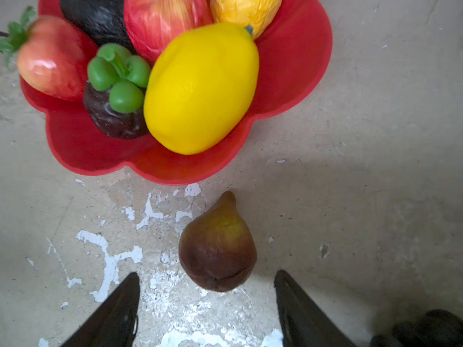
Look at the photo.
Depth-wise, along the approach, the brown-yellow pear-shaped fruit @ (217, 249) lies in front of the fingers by 2.3 cm.
